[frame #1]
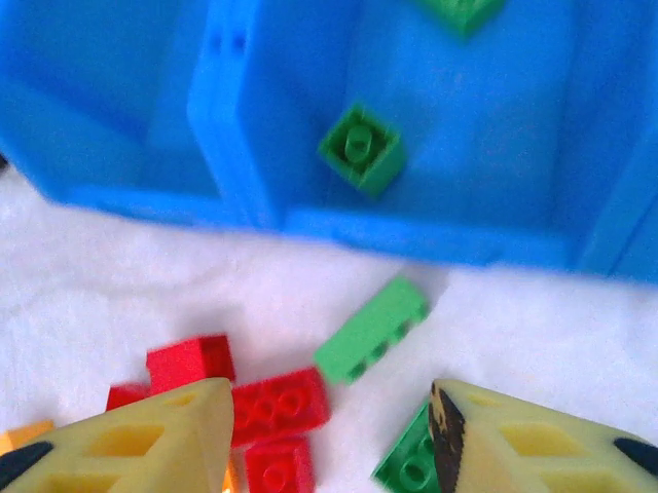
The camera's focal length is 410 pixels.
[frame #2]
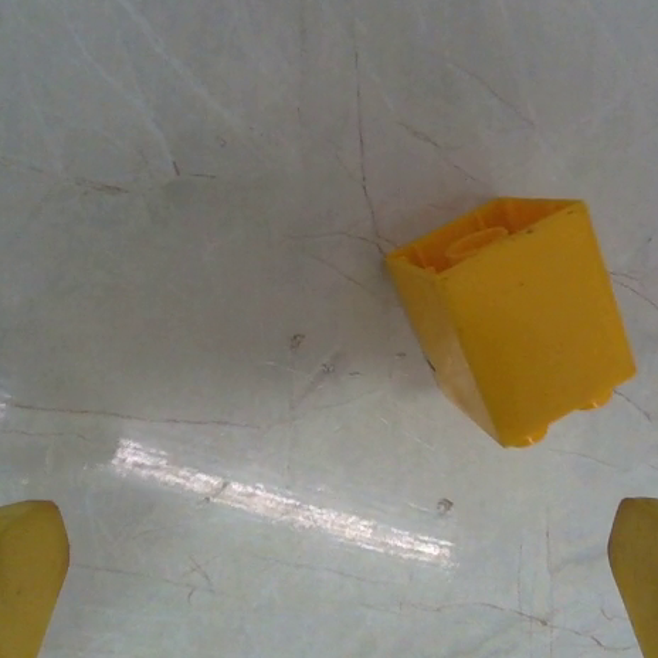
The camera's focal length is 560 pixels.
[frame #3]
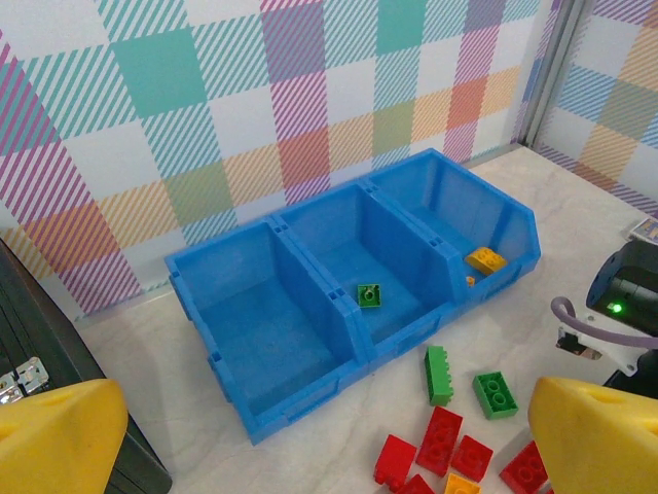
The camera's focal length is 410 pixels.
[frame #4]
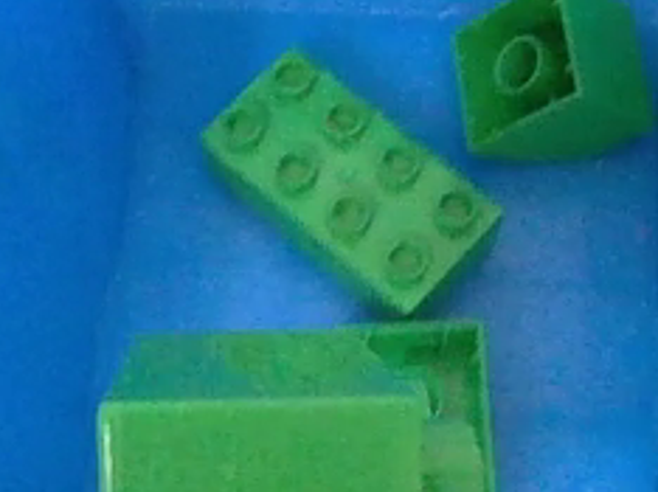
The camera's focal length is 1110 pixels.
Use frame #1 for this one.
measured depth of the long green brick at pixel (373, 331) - 0.204 m
